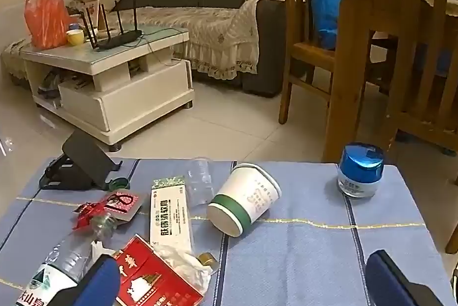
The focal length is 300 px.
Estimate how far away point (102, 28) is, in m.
1.566
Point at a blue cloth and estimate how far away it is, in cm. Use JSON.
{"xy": [289, 281], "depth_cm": 30.4}
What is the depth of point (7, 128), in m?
1.647
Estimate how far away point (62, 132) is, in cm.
152.7
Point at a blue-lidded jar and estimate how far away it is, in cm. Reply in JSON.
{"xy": [361, 167], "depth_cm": 38.0}
